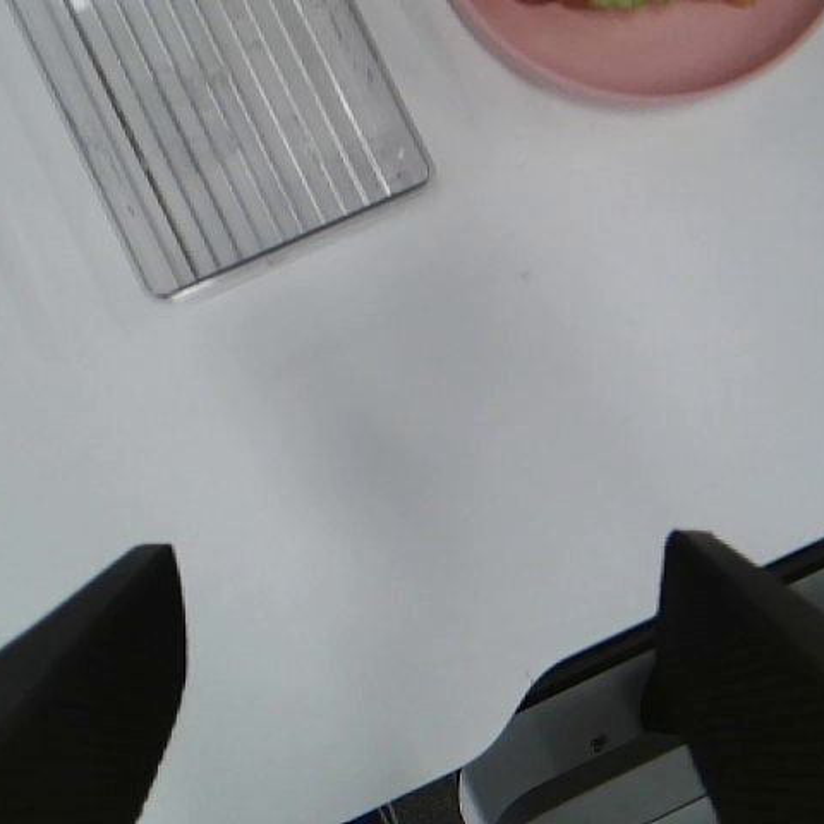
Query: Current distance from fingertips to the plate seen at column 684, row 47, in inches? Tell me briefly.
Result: Around 14.8 in to the plate.
